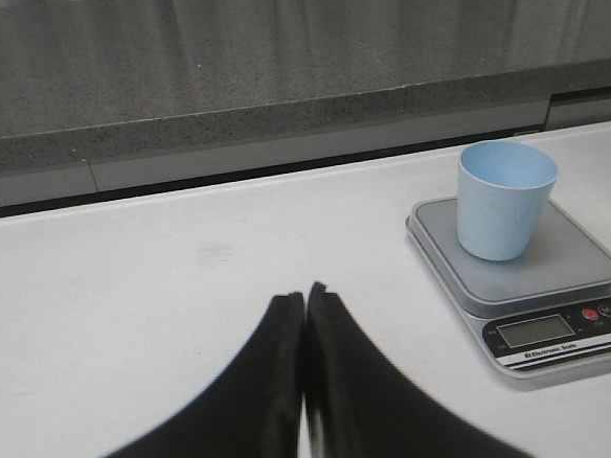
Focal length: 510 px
Give the range difference of the surface at (539,440) relative to the surface at (321,416). A rough figure will do. Answer in a sentence.
Answer:
The range offset of the surface at (539,440) beyond the surface at (321,416) is 10 inches.
what is distance of the surface at (338,251) to the camera
A rough figure will do. Answer in a sentence.
Answer:
Looking through the camera, the surface at (338,251) is about 21 inches away.
The surface at (150,100) is less than 50 inches from camera, true?
Answer:
Yes
i need the depth for the surface at (601,49)
A rough figure will do. Answer in a sentence.
Answer:
The surface at (601,49) appears at a camera distance of 27 inches.
Estimate depth: the surface at (499,335). A rough figure will do. Answer in a sentence.
Answer:
As far as I can tell, the surface at (499,335) is 16 inches from the camera.
